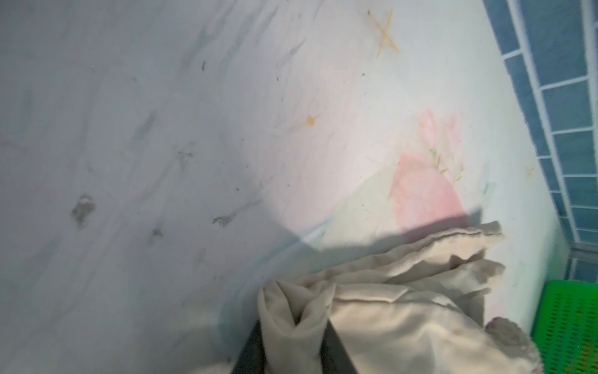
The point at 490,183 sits 0.231 meters from the camera.
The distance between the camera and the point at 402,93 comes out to 0.139 meters.
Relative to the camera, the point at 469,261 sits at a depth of 0.179 meters.
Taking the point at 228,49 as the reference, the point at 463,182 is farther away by 0.114 meters.
